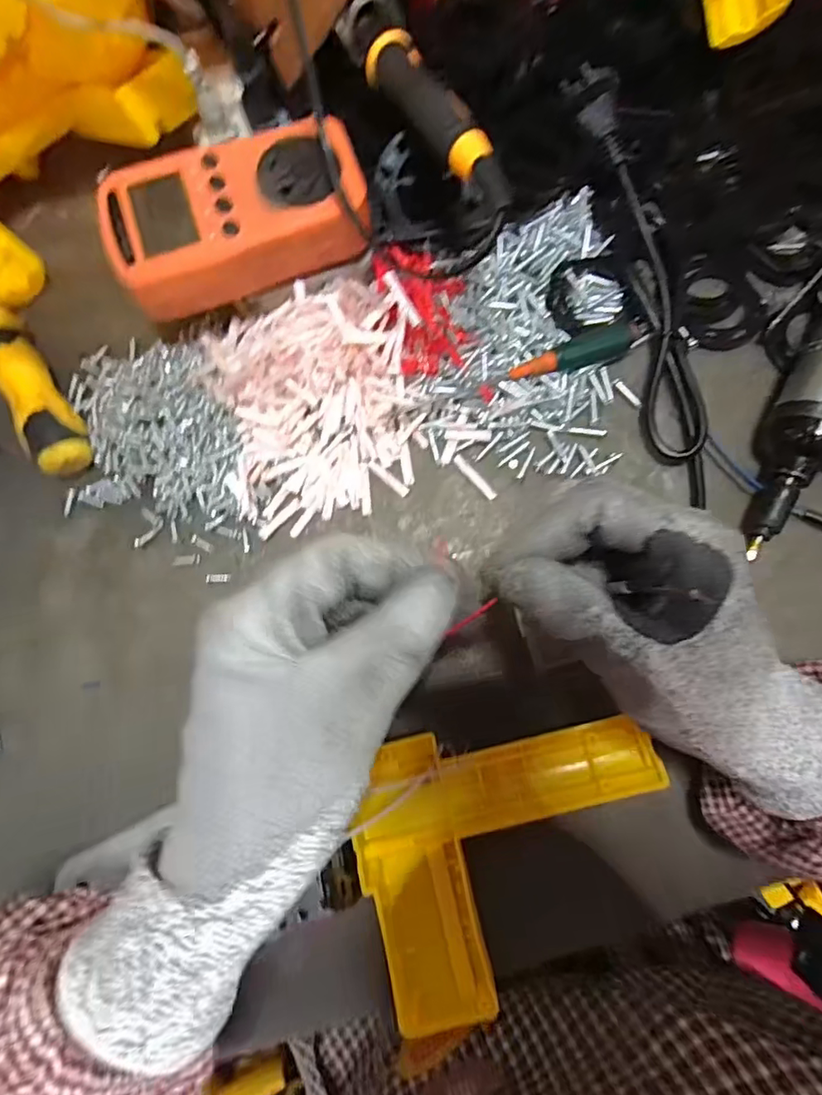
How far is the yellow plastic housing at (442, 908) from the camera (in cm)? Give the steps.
Opposite edges: (430, 733), (430, 1037)
Real span: about 14.2 cm
Apparent span = 1037 - 733 = 304 px
Focal length: about 530 px
Depth = focal length * real span / apparent span = 530 * 14.2 / 304 = 24.8 cm
